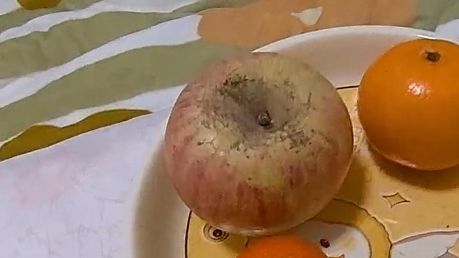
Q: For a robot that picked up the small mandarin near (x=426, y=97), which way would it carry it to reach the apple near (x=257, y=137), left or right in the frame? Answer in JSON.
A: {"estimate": "left"}
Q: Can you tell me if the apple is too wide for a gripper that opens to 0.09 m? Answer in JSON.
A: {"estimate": false}
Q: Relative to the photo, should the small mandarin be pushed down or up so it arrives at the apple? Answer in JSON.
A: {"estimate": "down"}
